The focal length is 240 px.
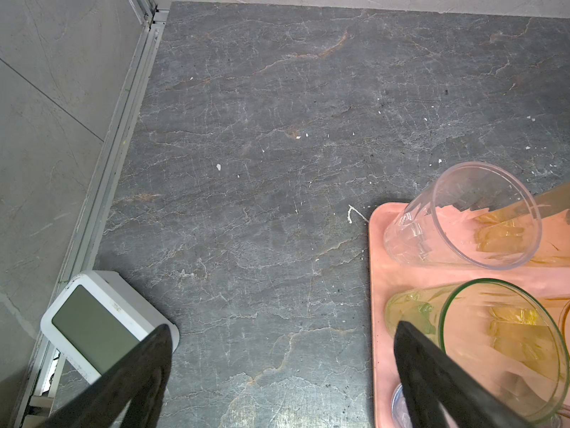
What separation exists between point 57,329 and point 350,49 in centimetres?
55.3

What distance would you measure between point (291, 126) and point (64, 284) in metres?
0.417

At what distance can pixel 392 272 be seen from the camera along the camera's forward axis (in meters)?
0.314

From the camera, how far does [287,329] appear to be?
0.996 ft

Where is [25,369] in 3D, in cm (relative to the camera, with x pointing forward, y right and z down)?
(33.5, -35.4, 19.8)

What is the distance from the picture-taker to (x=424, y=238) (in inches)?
8.50

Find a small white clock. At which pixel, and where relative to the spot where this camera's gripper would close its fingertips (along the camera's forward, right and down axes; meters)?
(101,330), offset (0.167, -0.197, 0.070)

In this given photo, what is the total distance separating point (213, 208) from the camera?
1.131 feet

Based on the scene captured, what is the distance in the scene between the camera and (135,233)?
13.29 inches

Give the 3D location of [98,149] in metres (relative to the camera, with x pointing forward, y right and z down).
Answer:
(0.419, -0.331, -0.107)

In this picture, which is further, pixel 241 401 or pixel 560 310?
pixel 241 401

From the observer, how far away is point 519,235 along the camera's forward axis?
19.9 cm

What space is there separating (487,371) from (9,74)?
584mm

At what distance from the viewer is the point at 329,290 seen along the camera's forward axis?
314 mm

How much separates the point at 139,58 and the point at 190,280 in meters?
0.430

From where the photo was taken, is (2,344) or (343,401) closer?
(343,401)

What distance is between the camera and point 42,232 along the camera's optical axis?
341mm
